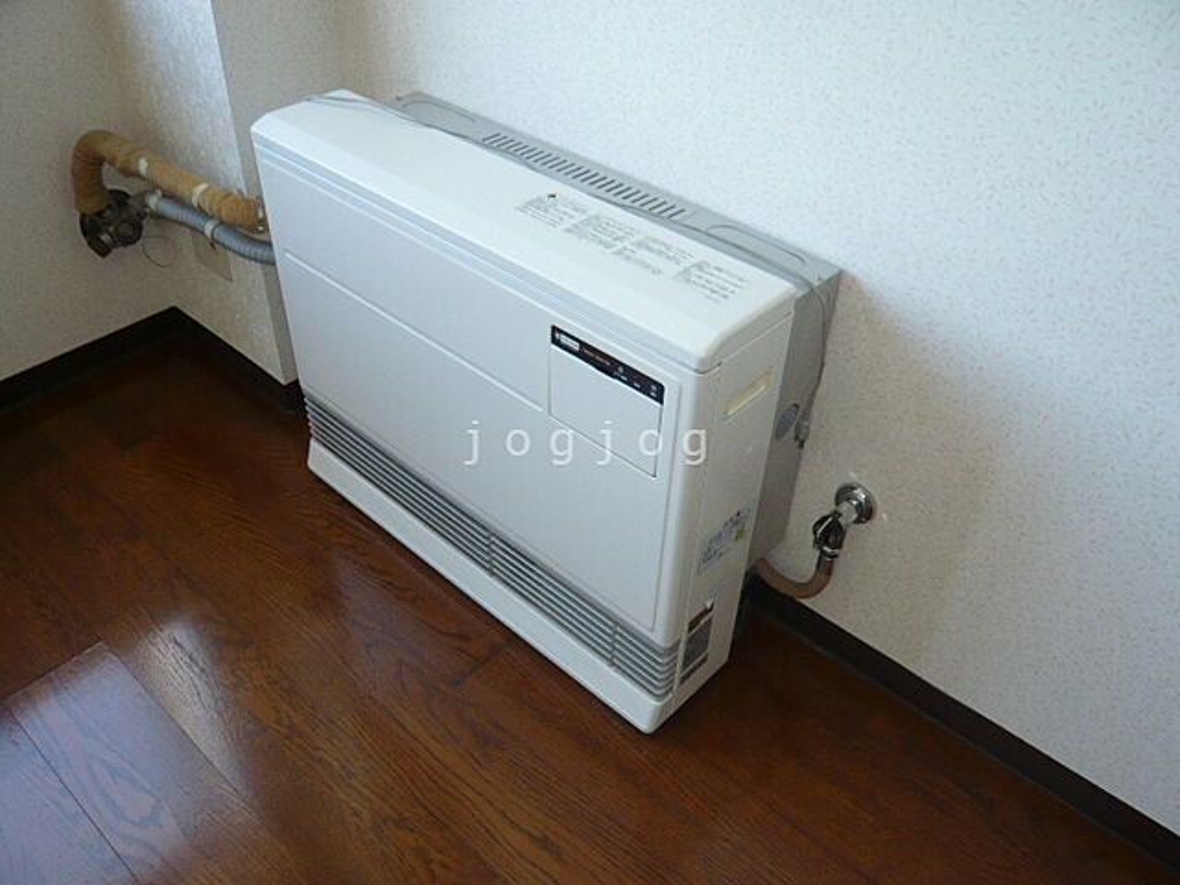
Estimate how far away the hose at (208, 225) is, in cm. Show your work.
Edges: (143, 200), (274, 255)
Actual size ≈ 24.3 cm
Size in the image = √((274 - 143)² + (255 - 200)²) = 142 px
Focal length ≈ 960 px
Distance = focal length · actual size / size in the image = 960 · 24.3 / 142 = 164.3 cm
